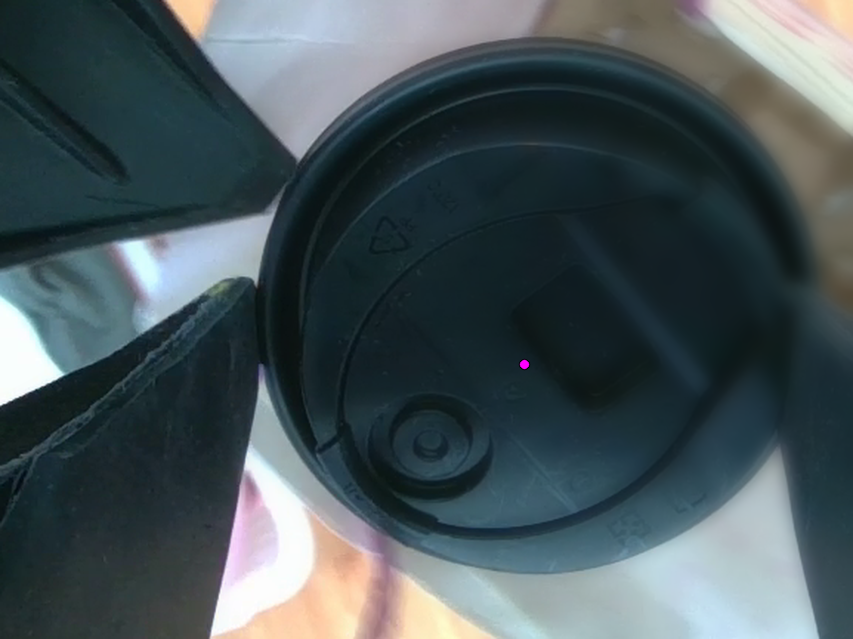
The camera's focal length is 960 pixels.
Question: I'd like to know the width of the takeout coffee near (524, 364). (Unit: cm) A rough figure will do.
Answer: Approx. 8 centimeters.

